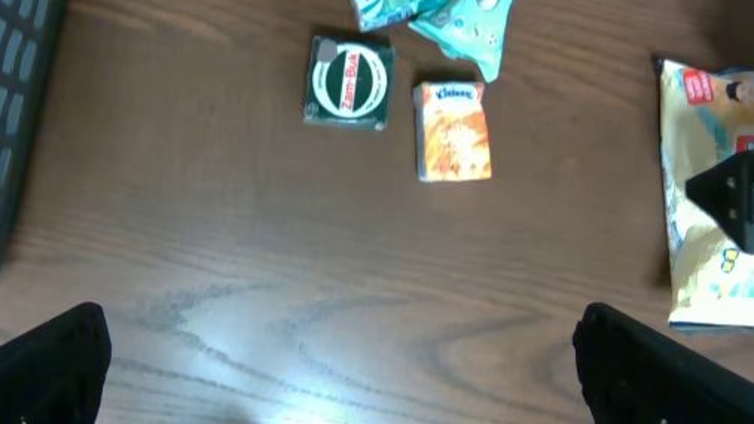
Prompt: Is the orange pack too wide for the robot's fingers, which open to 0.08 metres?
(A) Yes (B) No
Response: (B) No

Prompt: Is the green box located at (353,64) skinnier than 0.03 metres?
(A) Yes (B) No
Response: (B) No

